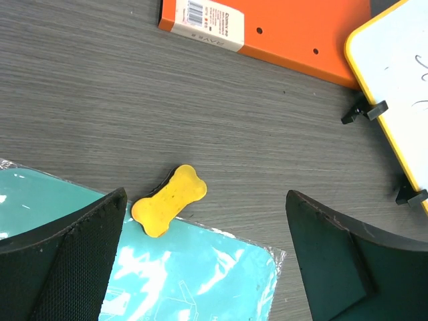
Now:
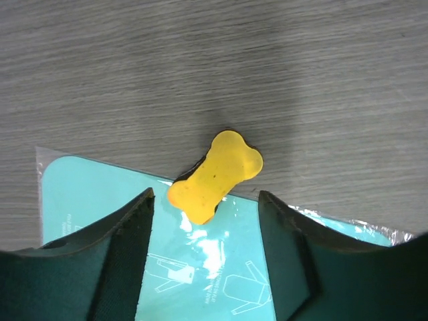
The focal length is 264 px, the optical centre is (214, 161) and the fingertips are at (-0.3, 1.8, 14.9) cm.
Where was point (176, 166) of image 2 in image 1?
[134, 191]
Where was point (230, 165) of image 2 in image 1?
[185, 189]
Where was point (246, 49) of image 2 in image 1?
[198, 121]
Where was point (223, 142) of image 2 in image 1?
[183, 171]
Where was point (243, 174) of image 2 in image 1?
[193, 197]
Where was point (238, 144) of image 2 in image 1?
[192, 174]
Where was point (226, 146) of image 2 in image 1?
[184, 174]
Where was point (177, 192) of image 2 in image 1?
[141, 207]
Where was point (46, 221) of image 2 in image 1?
out of view
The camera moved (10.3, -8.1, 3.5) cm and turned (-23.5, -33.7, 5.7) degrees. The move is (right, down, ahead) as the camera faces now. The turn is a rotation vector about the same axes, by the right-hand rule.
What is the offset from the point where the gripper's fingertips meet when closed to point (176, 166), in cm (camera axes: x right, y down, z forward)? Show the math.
Same point in image 1: (134, 191)
Lens distortion: small
Corrected for the turn = (134, 191) rotated by (23.5, 33.7, -5.7) degrees = (294, 77)
Disparity in x = 294 - 176 = 118 px
Pixels from centre = 294 - 214 = 80 px
Depth = (focal length × move right - pixels from centre × move ahead) / disparity = (264 × 10.3 - 80 × 3.5) / 118 = (2719.2 - 280) / 118 = 2439.2 / 118 = 20.7 cm
Right of the camera = (x - centre x) × depth / focal length = (176 - 214) × 20.7 / 264 = -3.0 cm
Down from the camera = (y - centre y) × depth / focal length = (166 - 161) × 20.7 / 264 = 0.4 cm
From the fingertips = (right, down, depth) - fingertips = (-3.0, 0.4, 20.7) - (-0.3, 1.8, 14.9) = (-2.7, -1.4, 5.8) cm
Between the fingers? no
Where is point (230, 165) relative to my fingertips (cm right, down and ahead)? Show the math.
Same point in image 1: (185, 189)
Lens distortion: small
Corrected for the turn = (185, 189) rotated by (23.5, 33.7, -5.7) degrees = (353, 65)
Disparity in x = 353 - 230 = 123 px
Pixels from centre = 353 - 214 = 139 px
Depth = (focal length × move right - pixels from centre × move ahead) / disparity = (264 × 10.3 - 139 × 3.5) / 123 = (2719.2 - 486.5) / 123 = 2232.7 / 123 = 18.2 cm
Right of the camera = (x - centre x) × depth / focal length = (230 - 214) × 18.2 / 264 = 1.1 cm
Down from the camera = (y - centre y) × depth / focal length = (165 - 161) × 18.2 / 264 = 0.3 cm
From the fingertips = (right, down, depth) - fingertips = (1.1, 0.3, 18.2) - (-0.3, 1.8, 14.9) = (1.4, -1.5, 3.3) cm
Between the fingers? no
